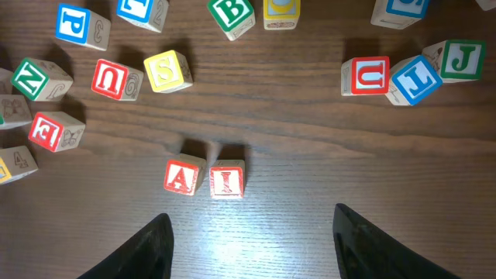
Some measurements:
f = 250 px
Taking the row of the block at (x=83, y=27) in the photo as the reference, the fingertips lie below it.
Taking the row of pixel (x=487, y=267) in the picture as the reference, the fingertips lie above it.
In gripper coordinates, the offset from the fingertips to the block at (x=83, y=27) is 14.4 cm to the left, 6.9 cm up and 16.7 cm forward.
